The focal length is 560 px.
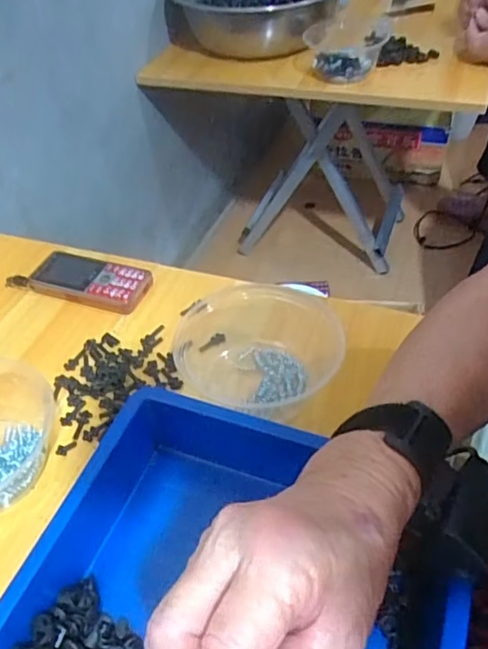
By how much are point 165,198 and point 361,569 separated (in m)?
1.17

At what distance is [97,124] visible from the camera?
1.06 m

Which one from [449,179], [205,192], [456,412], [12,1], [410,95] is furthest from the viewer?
[449,179]

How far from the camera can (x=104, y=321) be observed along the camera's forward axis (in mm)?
566

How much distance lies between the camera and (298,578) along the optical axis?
0.21 metres

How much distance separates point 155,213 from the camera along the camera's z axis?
1.30m

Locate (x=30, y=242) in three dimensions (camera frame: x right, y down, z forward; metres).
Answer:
(-0.259, -0.099, 0.674)

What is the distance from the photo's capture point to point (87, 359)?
0.53 meters

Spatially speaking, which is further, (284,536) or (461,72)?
(461,72)

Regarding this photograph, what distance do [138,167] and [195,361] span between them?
798 mm

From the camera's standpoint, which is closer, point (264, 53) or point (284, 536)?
point (284, 536)

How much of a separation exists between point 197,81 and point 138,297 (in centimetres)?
58.3

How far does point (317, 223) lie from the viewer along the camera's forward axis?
5.155ft

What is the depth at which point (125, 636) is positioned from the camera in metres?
0.35

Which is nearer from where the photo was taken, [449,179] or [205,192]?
[205,192]

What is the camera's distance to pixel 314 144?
1.22m

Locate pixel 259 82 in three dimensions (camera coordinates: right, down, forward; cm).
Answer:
(2.4, -41.3, 98.4)

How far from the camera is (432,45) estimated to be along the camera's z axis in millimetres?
1018

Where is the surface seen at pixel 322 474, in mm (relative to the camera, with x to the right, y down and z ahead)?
(40, 77, 289)

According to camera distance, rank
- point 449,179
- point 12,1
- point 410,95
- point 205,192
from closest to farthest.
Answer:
1. point 12,1
2. point 410,95
3. point 205,192
4. point 449,179

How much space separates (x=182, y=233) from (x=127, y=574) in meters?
1.10

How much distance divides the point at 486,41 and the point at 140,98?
625mm

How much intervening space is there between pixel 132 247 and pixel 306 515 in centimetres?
110.2
